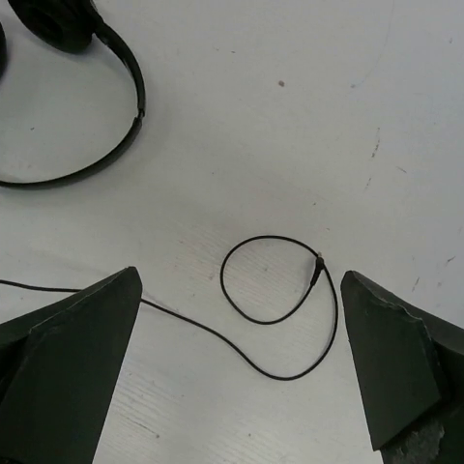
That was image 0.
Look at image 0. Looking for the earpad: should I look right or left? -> Left.
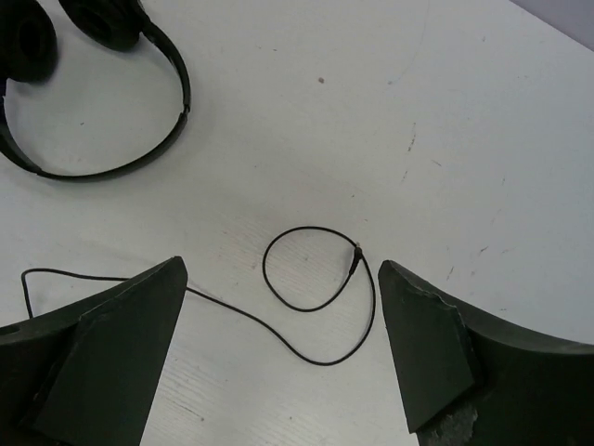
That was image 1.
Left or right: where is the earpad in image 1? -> Left.
